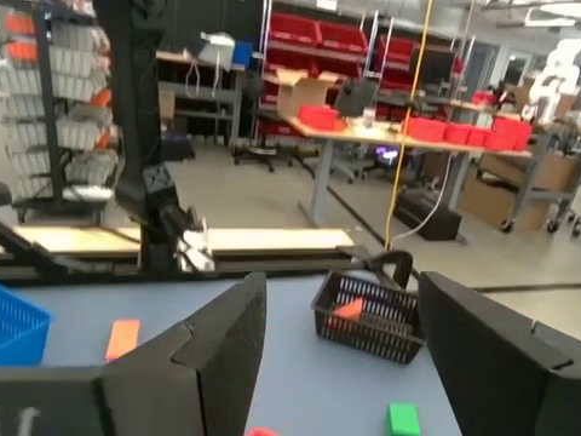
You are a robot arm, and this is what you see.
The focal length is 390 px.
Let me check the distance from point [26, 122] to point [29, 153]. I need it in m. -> 0.18
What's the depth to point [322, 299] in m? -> 0.54
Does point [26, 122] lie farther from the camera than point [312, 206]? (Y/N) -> N.
